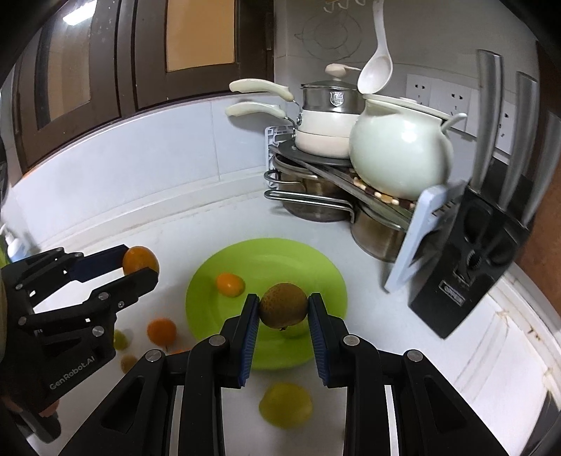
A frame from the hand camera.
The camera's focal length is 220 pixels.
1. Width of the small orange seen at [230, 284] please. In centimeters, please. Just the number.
4.2
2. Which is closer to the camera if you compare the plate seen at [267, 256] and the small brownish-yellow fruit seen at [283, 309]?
small brownish-yellow fruit
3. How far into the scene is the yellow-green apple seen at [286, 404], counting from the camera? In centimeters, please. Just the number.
14.9
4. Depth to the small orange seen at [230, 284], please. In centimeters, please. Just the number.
27.6
